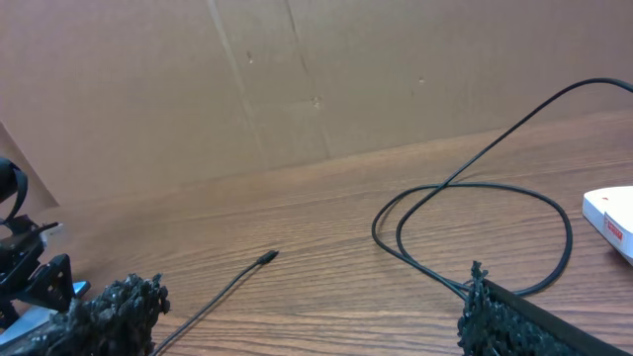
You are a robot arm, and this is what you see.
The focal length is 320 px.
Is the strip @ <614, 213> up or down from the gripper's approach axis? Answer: Down
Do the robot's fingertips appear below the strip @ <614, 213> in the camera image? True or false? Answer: True
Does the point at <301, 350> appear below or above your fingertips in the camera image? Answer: Below
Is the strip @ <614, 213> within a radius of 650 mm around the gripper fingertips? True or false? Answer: True
